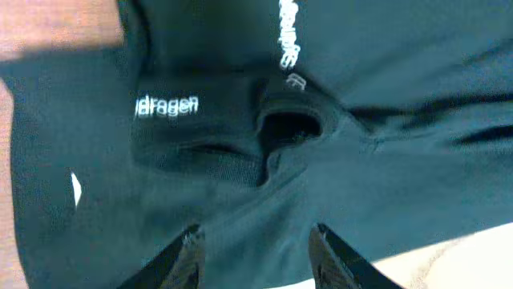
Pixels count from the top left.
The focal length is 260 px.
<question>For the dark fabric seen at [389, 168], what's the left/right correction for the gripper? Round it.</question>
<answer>10cm right.</answer>
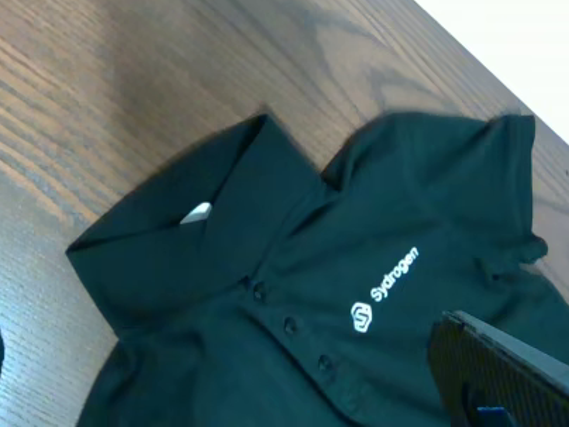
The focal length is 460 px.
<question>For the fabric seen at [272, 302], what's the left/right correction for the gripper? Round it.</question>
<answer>4cm right.</answer>
